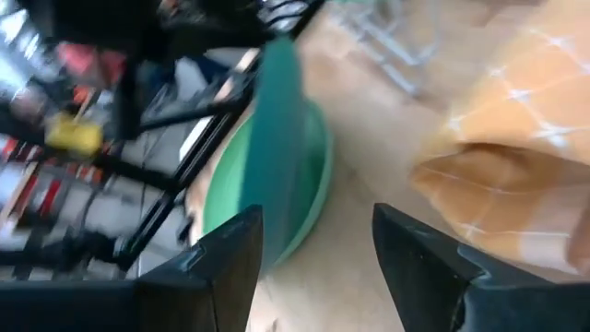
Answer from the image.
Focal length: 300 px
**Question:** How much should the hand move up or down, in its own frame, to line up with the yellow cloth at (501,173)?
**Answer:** Down by 2.5 centimetres

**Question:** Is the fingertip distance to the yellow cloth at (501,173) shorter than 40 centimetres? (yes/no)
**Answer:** Yes

